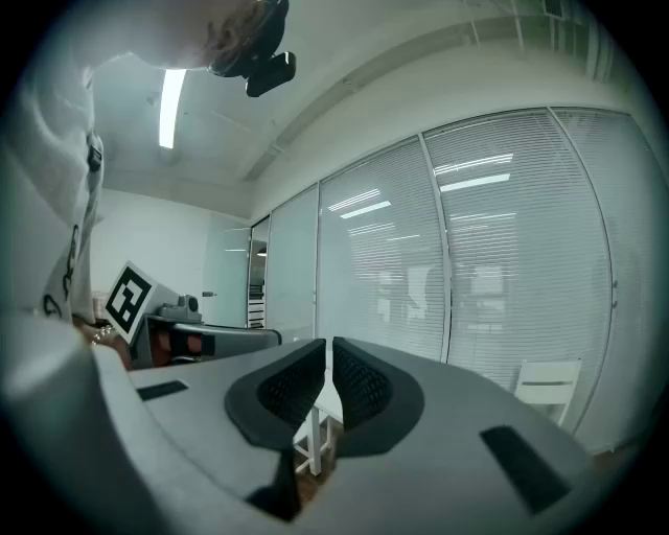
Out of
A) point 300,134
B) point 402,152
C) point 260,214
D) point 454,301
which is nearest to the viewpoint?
point 454,301

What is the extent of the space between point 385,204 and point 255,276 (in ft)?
9.13

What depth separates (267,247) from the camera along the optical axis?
7.539ft

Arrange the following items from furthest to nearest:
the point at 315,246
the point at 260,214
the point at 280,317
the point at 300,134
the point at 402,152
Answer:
the point at 260,214 → the point at 300,134 → the point at 280,317 → the point at 315,246 → the point at 402,152

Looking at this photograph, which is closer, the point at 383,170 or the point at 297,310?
the point at 383,170

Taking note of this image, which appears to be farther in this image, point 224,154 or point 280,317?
point 224,154

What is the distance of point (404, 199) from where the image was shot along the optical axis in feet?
3.33

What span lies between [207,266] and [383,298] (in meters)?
2.91

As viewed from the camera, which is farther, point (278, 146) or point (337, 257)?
point (278, 146)

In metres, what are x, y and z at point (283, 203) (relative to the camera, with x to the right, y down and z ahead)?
(-0.737, -0.874, 2.121)

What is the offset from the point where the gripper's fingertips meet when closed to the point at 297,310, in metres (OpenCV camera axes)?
(-0.399, 0.449, 1.525)

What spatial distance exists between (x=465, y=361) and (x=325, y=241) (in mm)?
1384

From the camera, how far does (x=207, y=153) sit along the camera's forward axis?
2.14 m

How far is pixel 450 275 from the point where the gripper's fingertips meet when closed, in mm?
918

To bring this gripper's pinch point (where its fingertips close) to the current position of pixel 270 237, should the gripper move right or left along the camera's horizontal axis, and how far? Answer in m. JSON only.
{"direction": "left", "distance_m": 0.973}

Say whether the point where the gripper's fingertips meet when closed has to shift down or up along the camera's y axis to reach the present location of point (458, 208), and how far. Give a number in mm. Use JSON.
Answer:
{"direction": "up", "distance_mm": 385}

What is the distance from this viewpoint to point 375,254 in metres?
1.13

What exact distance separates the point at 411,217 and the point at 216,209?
3.35 metres

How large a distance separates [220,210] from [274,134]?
178.8 cm

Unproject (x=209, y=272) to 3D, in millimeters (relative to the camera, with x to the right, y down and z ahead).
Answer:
(-2231, 143, 2373)

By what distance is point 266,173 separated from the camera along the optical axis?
2.83 meters

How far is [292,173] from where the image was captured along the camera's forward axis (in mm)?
2056

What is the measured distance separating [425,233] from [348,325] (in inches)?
34.61

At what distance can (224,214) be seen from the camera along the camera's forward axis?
263.7 cm

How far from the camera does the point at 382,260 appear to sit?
1.09m

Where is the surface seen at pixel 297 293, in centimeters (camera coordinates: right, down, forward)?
(-40.8, 31.2, 166.0)

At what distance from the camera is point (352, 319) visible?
1.19 metres
